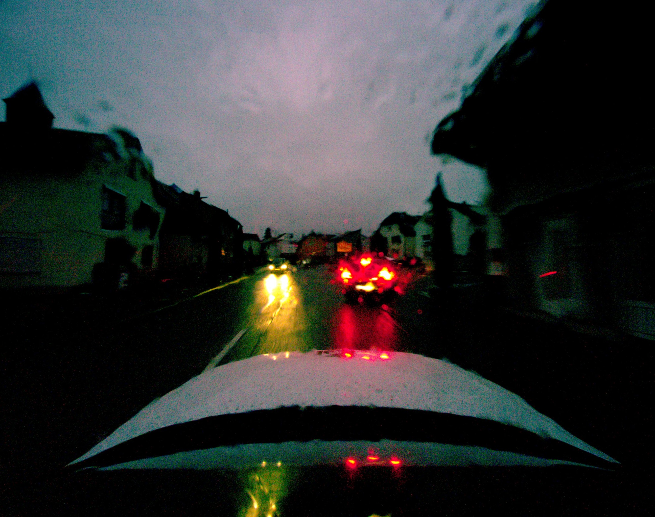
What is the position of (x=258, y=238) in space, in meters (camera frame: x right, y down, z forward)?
(-16.59, -4.00, 54.99)

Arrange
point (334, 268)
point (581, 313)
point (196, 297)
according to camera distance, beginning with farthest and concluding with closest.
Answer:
point (334, 268) > point (196, 297) > point (581, 313)

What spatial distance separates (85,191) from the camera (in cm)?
1117

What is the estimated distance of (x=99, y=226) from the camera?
1202 cm

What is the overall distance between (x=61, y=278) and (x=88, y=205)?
11.2ft

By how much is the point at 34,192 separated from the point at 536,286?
18.4 meters

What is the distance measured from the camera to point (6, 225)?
10.2m

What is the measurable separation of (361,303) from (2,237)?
49.2 feet

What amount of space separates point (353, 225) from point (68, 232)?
25.8 metres

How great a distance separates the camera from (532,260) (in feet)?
18.3

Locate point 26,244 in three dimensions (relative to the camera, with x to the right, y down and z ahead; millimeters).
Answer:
(-12988, -510, 10403)

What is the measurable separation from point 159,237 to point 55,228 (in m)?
8.26

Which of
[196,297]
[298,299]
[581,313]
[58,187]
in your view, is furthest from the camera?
[58,187]

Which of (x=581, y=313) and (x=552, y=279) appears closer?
(x=581, y=313)

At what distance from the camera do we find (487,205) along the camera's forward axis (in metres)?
6.85

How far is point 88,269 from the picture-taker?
11444 millimetres

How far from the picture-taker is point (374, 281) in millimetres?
8349

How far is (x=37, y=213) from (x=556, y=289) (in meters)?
18.3

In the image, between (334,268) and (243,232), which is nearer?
(243,232)

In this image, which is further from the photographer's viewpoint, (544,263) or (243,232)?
(243,232)

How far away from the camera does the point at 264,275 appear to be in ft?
86.4

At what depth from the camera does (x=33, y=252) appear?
10.5m

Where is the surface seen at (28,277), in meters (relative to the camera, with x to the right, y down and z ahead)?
(-12.86, 0.85, 10.39)
